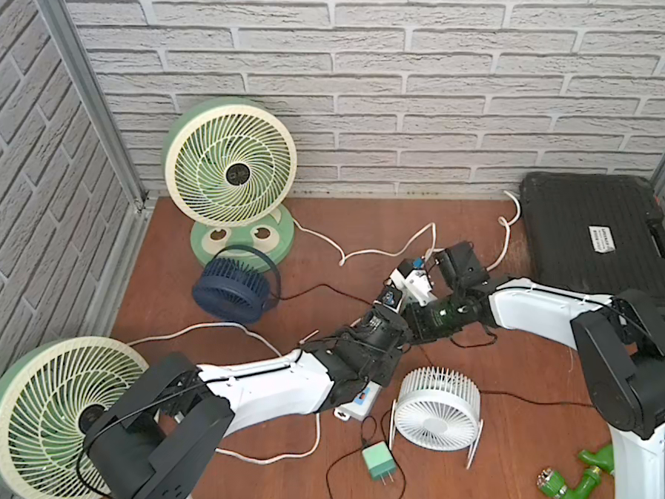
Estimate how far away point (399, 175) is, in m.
1.223
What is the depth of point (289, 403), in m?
0.591
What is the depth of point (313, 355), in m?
0.655
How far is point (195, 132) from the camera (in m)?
0.879
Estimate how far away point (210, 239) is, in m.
1.111
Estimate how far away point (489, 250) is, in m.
1.139
